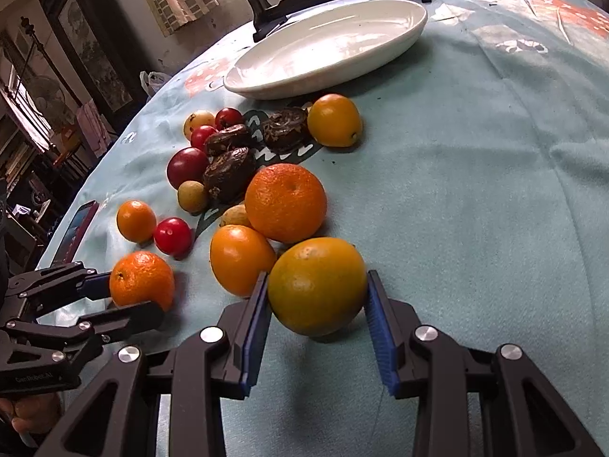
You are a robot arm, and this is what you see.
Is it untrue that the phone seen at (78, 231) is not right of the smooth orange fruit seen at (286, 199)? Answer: no
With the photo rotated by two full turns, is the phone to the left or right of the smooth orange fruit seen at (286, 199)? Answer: left
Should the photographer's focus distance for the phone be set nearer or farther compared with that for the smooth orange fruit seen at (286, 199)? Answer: farther
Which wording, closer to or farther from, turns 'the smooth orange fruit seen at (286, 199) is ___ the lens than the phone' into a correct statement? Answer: closer to
